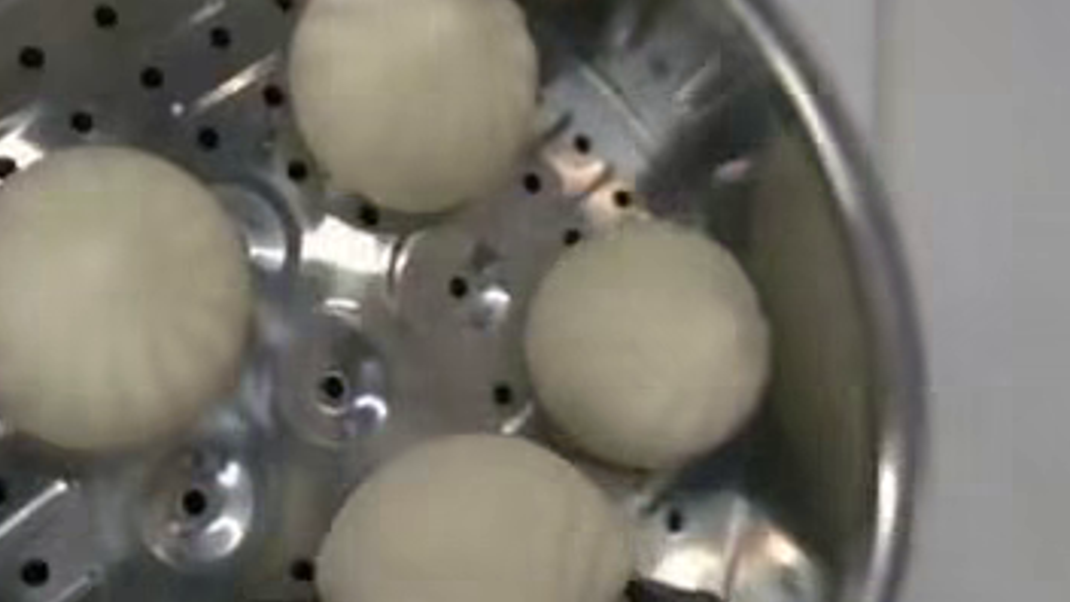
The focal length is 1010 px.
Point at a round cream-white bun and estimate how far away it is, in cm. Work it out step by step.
Location: (101, 287)
Opposite edges: (98, 147), (98, 451)
Size in the image = 451 - 147 = 304 px
Real size ≈ 7.3 cm
Distance from the camera = focal length · real size / size in the image = 1010 · 7.3 / 304 = 24.3 cm
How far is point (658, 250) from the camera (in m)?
0.296
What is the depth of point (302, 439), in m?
0.286
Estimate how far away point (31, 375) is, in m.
0.231
